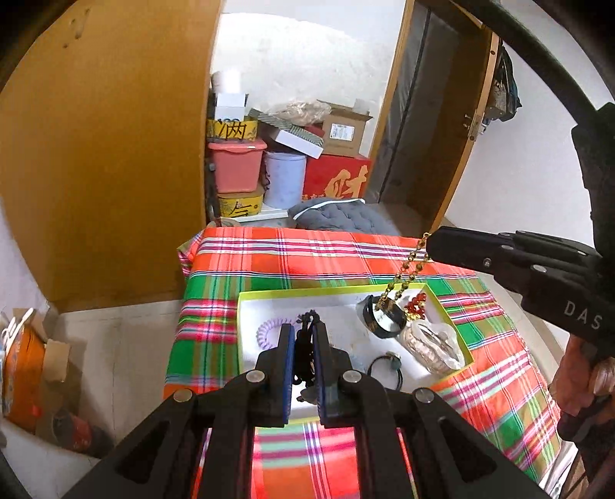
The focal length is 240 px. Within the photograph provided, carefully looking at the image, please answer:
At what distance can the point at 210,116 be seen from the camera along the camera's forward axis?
0.695 metres

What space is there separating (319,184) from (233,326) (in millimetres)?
1018

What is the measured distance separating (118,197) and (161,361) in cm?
54.2

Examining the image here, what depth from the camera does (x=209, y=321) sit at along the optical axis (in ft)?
0.865

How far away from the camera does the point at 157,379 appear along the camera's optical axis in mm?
602

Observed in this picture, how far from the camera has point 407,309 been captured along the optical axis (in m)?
0.319

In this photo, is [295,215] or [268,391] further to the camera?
[295,215]

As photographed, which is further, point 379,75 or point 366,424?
point 379,75

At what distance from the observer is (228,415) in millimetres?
59

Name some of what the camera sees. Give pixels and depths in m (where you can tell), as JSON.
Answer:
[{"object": "dark ornament", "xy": [306, 346], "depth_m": 0.116}, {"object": "tray", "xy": [246, 303], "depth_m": 0.274}, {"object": "gold chain", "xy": [411, 257]}]

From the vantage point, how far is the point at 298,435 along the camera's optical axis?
0.183 m

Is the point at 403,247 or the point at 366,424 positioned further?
the point at 403,247

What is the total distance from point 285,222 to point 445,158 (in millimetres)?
1521

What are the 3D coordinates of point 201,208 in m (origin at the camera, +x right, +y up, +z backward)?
(-0.308, 0.177, -0.640)

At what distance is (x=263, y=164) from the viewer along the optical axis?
95.0 centimetres

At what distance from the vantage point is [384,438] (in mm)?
49

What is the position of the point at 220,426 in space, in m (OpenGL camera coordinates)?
(-0.024, -0.046, -0.054)

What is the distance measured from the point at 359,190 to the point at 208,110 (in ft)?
3.014
